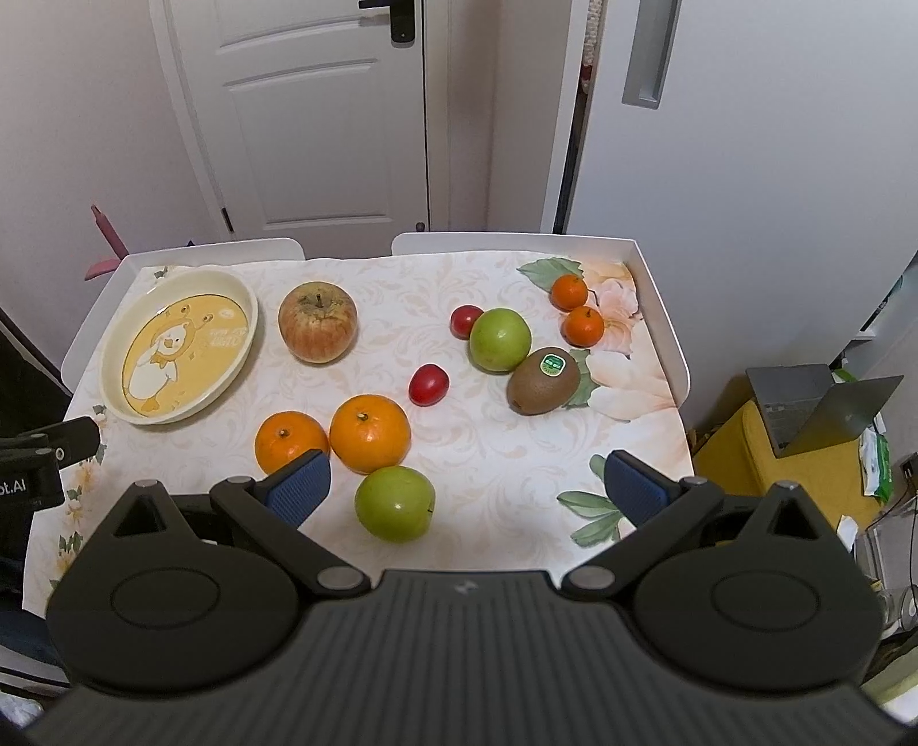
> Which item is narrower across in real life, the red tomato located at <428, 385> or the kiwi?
The red tomato
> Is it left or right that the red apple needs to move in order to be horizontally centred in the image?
Right
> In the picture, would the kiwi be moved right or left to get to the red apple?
Left
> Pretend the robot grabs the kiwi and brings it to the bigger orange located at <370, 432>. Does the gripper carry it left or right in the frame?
Left
